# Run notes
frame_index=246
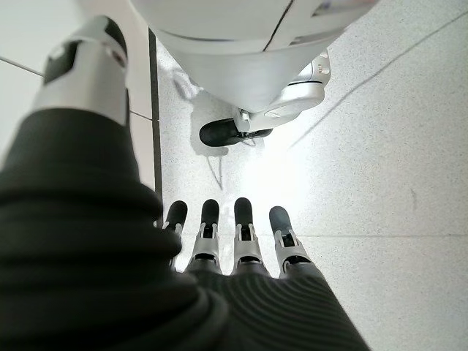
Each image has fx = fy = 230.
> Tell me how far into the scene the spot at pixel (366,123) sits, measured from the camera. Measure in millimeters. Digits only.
555
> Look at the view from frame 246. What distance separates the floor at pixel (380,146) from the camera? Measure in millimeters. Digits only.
554
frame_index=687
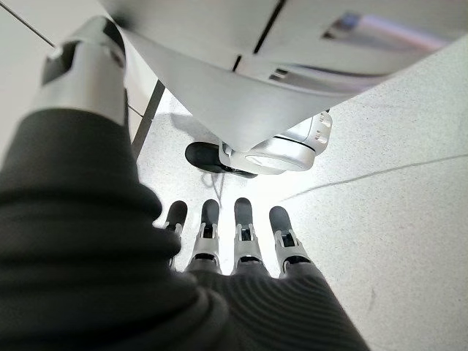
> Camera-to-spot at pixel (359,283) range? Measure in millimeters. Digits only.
516
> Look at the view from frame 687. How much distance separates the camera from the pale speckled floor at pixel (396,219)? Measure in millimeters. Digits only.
529
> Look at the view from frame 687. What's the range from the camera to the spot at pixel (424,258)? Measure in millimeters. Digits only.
521
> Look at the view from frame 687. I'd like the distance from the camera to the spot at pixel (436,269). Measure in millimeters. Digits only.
519
